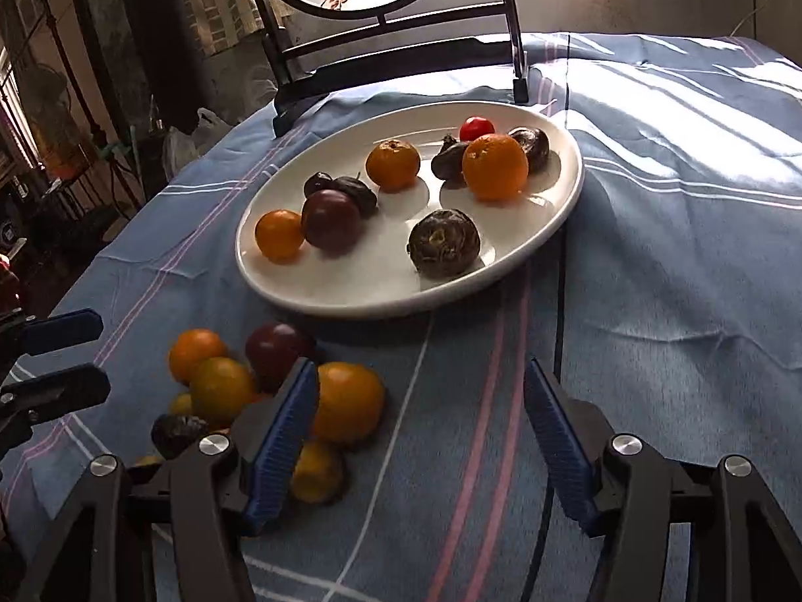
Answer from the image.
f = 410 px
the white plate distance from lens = 25 centimetres
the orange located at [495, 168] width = 4 centimetres
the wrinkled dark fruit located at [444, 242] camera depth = 23 centimetres
